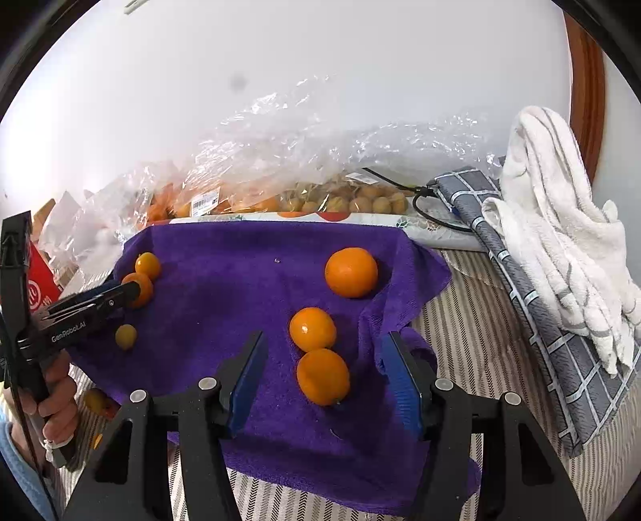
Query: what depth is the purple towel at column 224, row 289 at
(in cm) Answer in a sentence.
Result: The depth is 22.5 centimetres.
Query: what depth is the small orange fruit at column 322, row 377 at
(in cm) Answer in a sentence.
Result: The depth is 13.2 centimetres.
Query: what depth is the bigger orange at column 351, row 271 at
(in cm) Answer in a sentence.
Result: The depth is 18.5 centimetres.
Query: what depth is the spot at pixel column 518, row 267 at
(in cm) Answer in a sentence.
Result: The depth is 15.3 centimetres.
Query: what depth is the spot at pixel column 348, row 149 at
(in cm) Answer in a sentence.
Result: The depth is 24.9 centimetres.
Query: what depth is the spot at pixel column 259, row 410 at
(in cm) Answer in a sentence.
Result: The depth is 14.2 centimetres.
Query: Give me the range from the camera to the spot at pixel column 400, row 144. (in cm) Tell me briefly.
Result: Somewhere near 22.7 centimetres.
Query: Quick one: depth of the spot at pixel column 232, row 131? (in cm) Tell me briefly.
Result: About 30.3 centimetres from the camera.
